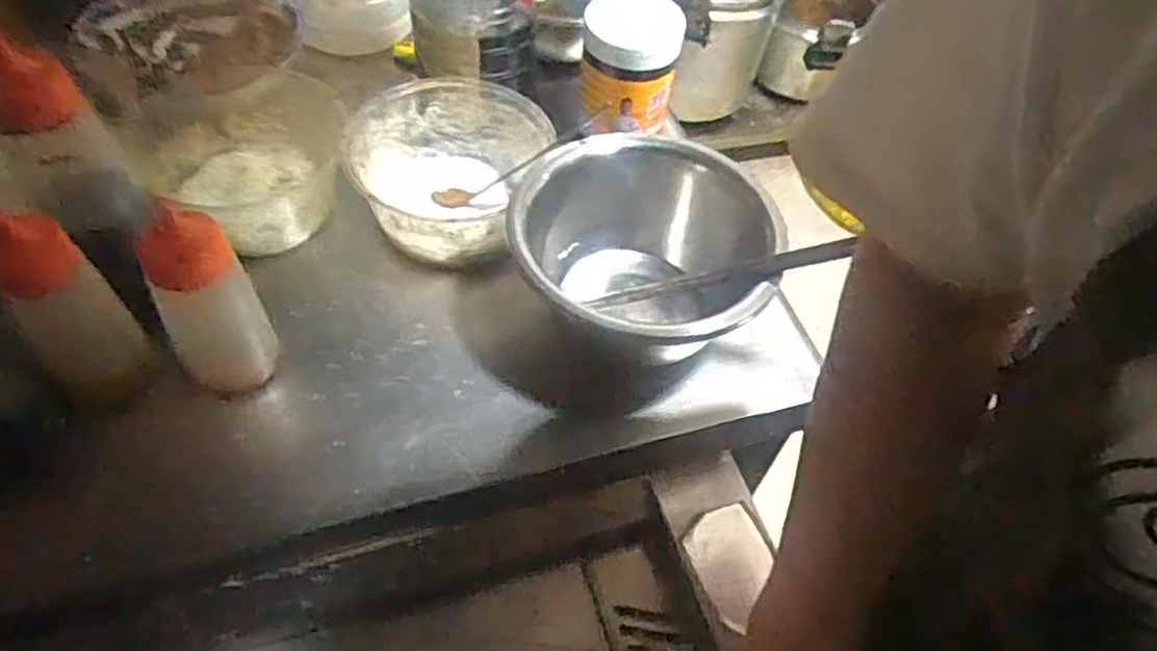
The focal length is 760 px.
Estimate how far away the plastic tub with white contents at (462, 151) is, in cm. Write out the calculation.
Opposite edges: (344, 140), (556, 140)
Actual size: about 17.5 cm
Apparent size = 556 - 344 = 212 px
Depth = focal length * actual size / apparent size = 760 * 17.5 / 212 = 62.7 cm
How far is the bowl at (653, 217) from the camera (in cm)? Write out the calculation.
Opposite edges: (507, 238), (787, 238)
Actual size: about 20.9 cm
Apparent size = 787 - 507 = 280 px
Depth = focal length * actual size / apparent size = 760 * 20.9 / 280 = 56.7 cm
